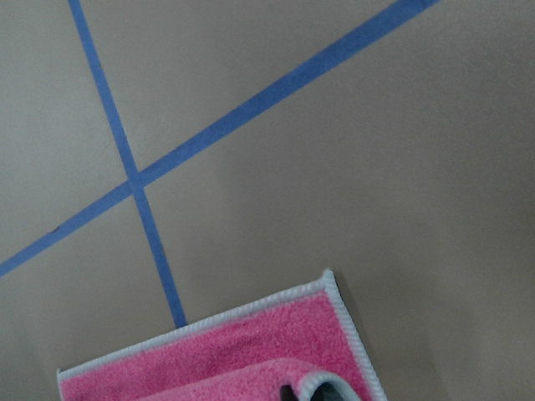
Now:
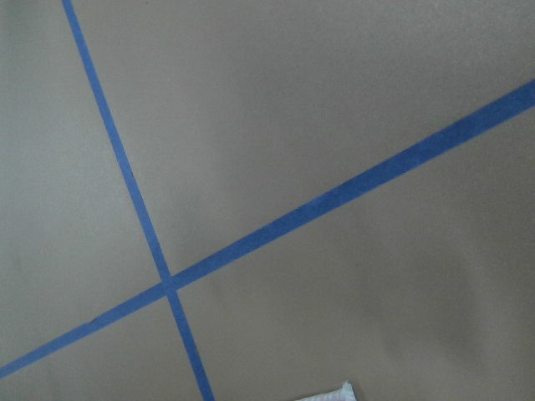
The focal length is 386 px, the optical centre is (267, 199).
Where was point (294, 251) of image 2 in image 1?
[270, 130]
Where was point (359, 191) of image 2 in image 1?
[344, 55]
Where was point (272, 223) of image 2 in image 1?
[247, 102]
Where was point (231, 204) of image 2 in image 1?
[203, 85]
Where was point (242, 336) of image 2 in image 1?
[212, 230]
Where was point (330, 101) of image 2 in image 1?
out of view
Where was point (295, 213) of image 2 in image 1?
[272, 88]
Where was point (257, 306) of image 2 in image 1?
[228, 195]
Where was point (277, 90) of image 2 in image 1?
out of view
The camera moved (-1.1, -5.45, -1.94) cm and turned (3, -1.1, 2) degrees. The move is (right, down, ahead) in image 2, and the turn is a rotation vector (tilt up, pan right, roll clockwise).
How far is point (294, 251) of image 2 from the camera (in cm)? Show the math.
Match in image 1: (270, 130)
Lens distortion: small
Corrected for the turn = (270, 130) rotated by (-3, 1.1, -2) degrees = (275, 150)
Disparity in y = 150 - 251 = -101 px
Pixels from centre = 150 - 199 = -49 px
Depth = (focal length * move down - pixels from centre * move ahead) / disparity = (386 * (-5.45) - (-49) * (-1.94)) / (-101) = (-2103.7 - 95.06) / (-101) = -2198.76 / (-101) = 21.8 cm
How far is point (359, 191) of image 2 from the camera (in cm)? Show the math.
Match in image 1: (344, 55)
Lens distortion: small
Corrected for the turn = (344, 55) rotated by (-3, 1.1, -2) degrees = (346, 74)
Disparity in y = 74 - 191 = -117 px
Pixels from centre = 74 - 199 = -125 px
Depth = (focal length * move down - pixels from centre * move ahead) / disparity = (386 * (-5.45) - (-125) * (-1.94)) / (-117) = (-2103.7 - 242.5) / (-117) = -2346.2 / (-117) = 20.1 cm
